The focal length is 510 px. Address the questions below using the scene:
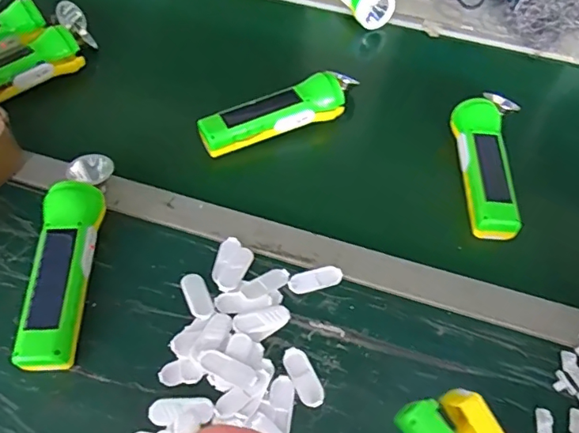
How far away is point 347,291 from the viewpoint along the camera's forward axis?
469mm

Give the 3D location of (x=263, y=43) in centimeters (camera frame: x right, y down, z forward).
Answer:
(-3.9, -26.4, 77.4)

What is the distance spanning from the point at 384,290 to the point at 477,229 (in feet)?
0.391

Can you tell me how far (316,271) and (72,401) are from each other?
0.766 feet

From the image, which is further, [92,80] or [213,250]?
[92,80]

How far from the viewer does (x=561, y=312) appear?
46.0 centimetres

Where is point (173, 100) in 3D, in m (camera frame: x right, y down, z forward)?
(-0.171, -0.171, 0.748)

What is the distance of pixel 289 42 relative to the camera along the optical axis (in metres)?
0.771

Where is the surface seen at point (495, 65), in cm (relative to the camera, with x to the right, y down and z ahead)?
(38.9, -28.4, 95.7)

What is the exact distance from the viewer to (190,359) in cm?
42.2

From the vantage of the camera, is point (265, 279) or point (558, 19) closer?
point (265, 279)

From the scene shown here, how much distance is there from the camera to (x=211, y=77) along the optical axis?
0.764 m

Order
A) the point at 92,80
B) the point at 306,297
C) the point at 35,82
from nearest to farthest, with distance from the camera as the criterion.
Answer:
the point at 306,297 < the point at 35,82 < the point at 92,80

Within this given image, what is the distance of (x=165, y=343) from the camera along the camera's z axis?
431mm

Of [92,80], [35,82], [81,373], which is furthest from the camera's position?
[92,80]

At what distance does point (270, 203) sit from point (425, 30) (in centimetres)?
35.2

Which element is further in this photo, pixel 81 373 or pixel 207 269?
pixel 207 269

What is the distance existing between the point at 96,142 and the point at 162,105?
0.110 metres

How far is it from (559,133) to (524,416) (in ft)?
2.230

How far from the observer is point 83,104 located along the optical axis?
671 millimetres

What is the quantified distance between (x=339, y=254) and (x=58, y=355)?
0.259 metres

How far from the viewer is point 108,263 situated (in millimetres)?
485

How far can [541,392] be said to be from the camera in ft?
1.377
